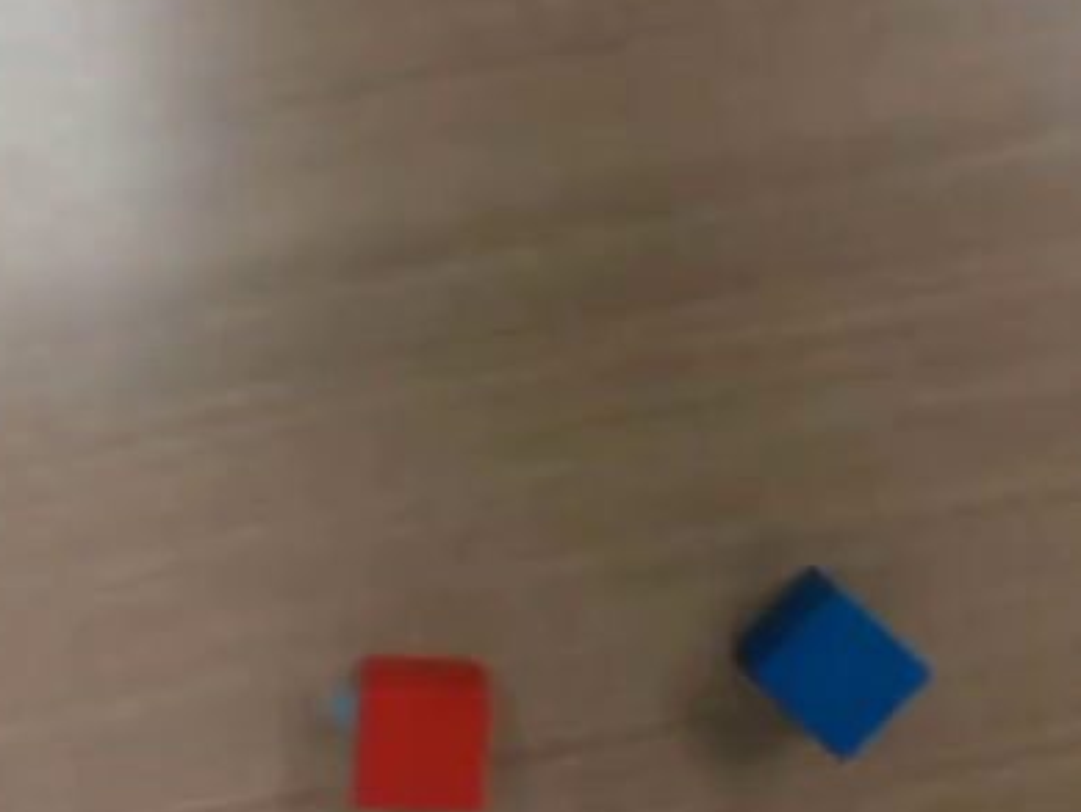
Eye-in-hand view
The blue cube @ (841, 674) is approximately 3 centimetres in width.
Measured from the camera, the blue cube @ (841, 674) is 34 centimetres away.
